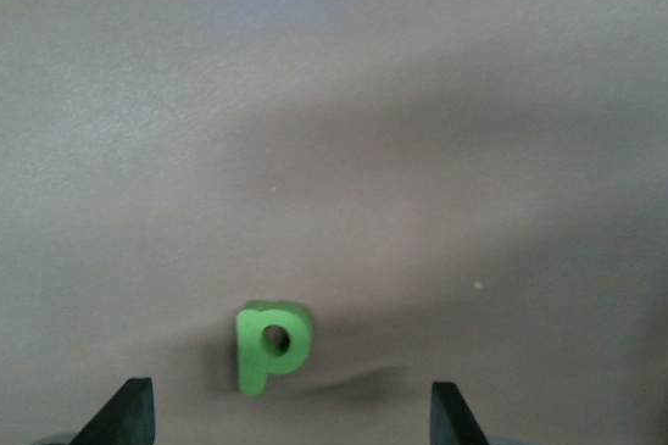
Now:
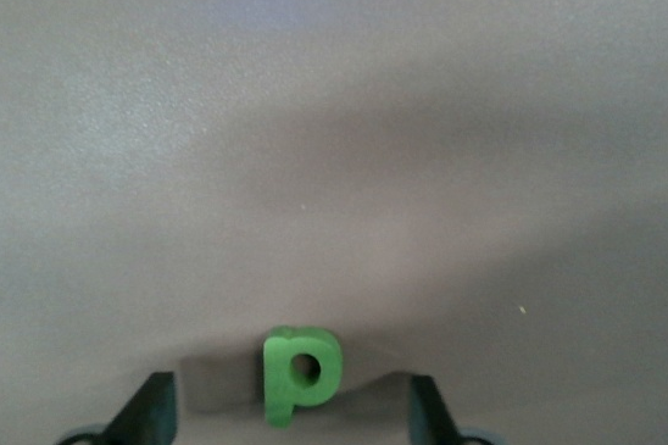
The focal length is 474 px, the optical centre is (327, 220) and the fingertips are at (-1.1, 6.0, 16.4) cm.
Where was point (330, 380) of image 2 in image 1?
[299, 350]
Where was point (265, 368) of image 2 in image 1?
[238, 340]
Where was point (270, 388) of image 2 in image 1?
[243, 358]
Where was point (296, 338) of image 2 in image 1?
[267, 310]
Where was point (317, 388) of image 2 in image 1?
[287, 357]
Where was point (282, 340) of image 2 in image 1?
[253, 313]
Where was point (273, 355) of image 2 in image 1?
[245, 327]
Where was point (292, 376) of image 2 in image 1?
[264, 347]
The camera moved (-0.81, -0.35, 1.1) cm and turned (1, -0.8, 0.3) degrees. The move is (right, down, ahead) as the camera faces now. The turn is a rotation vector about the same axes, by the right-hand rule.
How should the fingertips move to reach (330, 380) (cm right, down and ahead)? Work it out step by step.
Match in image 1: (299, 350)
Lens distortion: small
Corrected for the turn = (299, 350) rotated by (-1, 0.8, -0.3) degrees = (306, 359)
Shift in x = 306 - 330 = -24 px
Pixels from centre = 306 - 327 = -21 px
Depth = (focal length * move right - pixels from centre * move ahead) / shift = (474 * (-0.81) - (-21) * 1.1) / (-24) = (-383.94 - (-23.1)) / (-24) = -360.84 / (-24) = 15.0 cm
Right of the camera = (x - centre x) * depth / focal length = (330 - 327) * 15.0 / 474 = 0.1 cm
Down from the camera = (y - centre y) * depth / focal length = (380 - 220) * 15.0 / 474 = 5.1 cm
Offset = (right, down, depth) - fingertips = (0.1, 5.1, 15.0) - (-1.1, 6.0, 16.4) = (1.2, -0.9, -1.4) cm
Between the fingers? yes
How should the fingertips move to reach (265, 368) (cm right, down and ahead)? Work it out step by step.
Match in image 1: (238, 340)
Lens distortion: small
Corrected for the turn = (238, 340) rotated by (-1, 0.8, -0.3) degrees = (245, 349)
Shift in x = 245 - 265 = -20 px
Pixels from centre = 245 - 327 = -82 px
Depth = (focal length * move right - pixels from centre * move ahead) / shift = (474 * (-0.81) - (-82) * 1.1) / (-20) = (-383.94 - (-90.2)) / (-20) = -293.74 / (-20) = 14.7 cm
Right of the camera = (x - centre x) * depth / focal length = (265 - 327) * 14.7 / 474 = -1.9 cm
Down from the camera = (y - centre y) * depth / focal length = (368 - 220) * 14.7 / 474 = 4.6 cm
Offset = (right, down, depth) - fingertips = (-1.9, 4.6, 14.7) - (-1.1, 6.0, 16.4) = (-0.8, -1.4, -1.7) cm
Between the fingers? maybe
